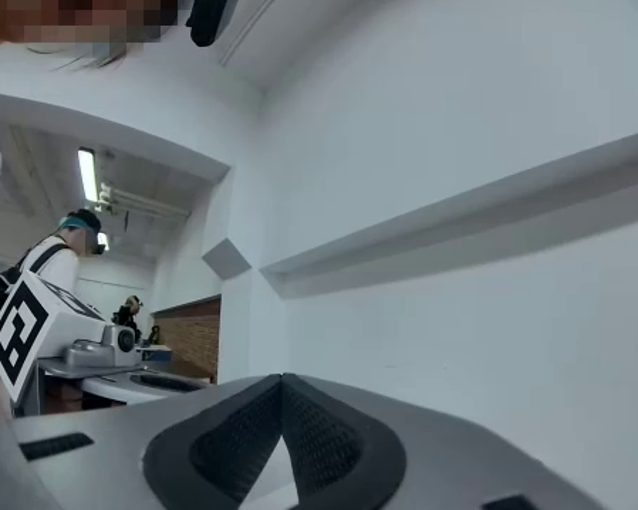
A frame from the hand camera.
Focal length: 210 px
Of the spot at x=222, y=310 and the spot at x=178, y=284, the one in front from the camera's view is the spot at x=222, y=310.
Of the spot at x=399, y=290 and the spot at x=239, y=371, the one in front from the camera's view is the spot at x=399, y=290.
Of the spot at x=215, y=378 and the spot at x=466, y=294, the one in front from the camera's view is the spot at x=466, y=294.
